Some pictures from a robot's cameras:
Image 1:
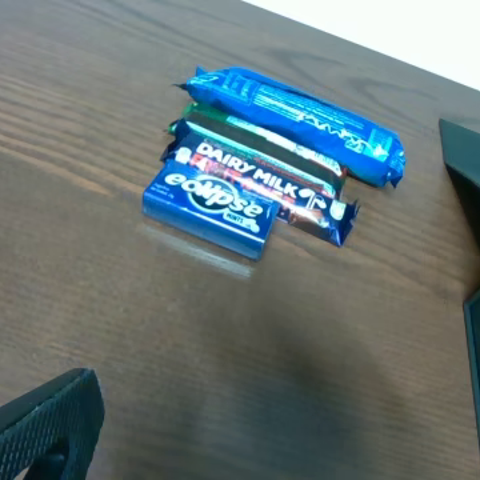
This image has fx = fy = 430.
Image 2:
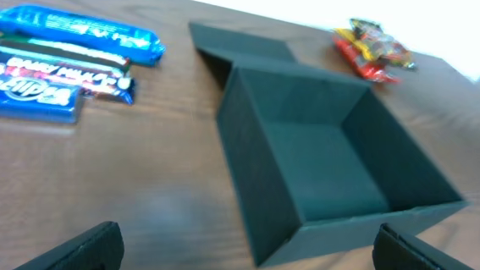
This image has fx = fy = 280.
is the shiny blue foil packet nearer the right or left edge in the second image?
left
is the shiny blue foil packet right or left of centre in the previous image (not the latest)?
right
